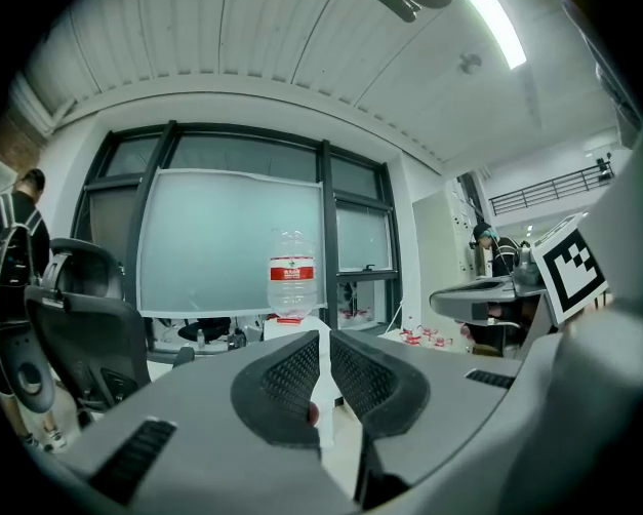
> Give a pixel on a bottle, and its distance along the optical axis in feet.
(292, 287), 2.1 feet
